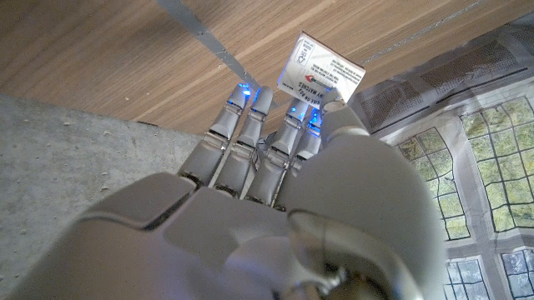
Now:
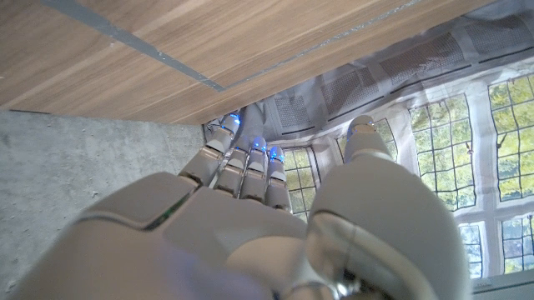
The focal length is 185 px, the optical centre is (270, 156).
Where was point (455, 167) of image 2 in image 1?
[529, 176]
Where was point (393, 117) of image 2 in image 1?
[443, 126]
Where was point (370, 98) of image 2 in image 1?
[414, 109]
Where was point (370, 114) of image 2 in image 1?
[416, 124]
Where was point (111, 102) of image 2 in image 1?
[196, 116]
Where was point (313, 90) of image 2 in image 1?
[353, 107]
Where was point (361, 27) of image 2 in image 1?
[404, 43]
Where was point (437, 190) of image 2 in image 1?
[509, 202]
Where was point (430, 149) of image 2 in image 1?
[493, 156]
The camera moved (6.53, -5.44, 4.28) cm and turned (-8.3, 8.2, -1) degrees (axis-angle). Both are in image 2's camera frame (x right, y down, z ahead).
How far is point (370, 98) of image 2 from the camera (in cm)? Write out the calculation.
In image 1: (414, 109)
Lens distortion: small
Corrected for the turn = (414, 109) rotated by (8.3, -8.2, 1) degrees = (382, 87)
Disparity in x = 382 − 370 = 12 px
Pixels from centre = 382 − 270 = 112 px
Depth = (focal length × move right − pixels from centre × move ahead) ÷ disparity = (185 × 6.53 − 112 × 4.28) ÷ 12 = (1208.05 − 479.36) ÷ 12 = 728.69 ÷ 12 = 60.7 cm
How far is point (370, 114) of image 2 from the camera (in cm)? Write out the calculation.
In image 1: (416, 124)
Lens distortion: small
Corrected for the turn = (416, 124) rotated by (8.3, -8.2, 1) degrees = (382, 102)
Disparity in x = 382 − 370 = 12 px
Pixels from centre = 382 − 270 = 112 px
Depth = (focal length × move right − pixels from centre × move ahead) ÷ disparity = (185 × 6.53 − 112 × 4.28) ÷ 12 = (1208.05 − 479.36) ÷ 12 = 728.69 ÷ 12 = 60.7 cm
